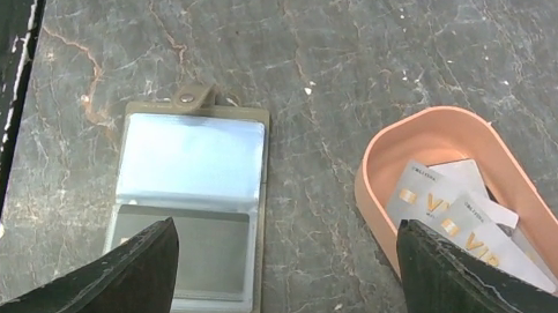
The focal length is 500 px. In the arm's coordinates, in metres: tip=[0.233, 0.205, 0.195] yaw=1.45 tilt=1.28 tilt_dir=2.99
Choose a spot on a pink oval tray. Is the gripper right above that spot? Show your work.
Pink oval tray: pixel (446, 134)
Where the gripper would land: (258, 309)
Offset right in the image ≈ 0.129 m
Offset up in the image ≈ 0.120 m
Image right, in the arm's axes = (cos(yaw), sin(yaw)) = (cos(1.45), sin(1.45)) = (0.121, 0.993)
Image up, in the arm's axes = (-sin(yaw), cos(yaw)) = (-0.993, 0.121)
Move = offset right × image right + offset up × image up = 0.129 × (0.121, 0.993) + 0.120 × (-0.993, 0.121) = (-0.104, 0.143) m
Target = tip + move = (0.233, 0.205) + (-0.104, 0.143) = (0.129, 0.348) m
Length of the move = √((-0.104)² + 0.143²) = 0.177 m
Lined up (within 0.02 m)? 0.177 ≥ 0.02, so no
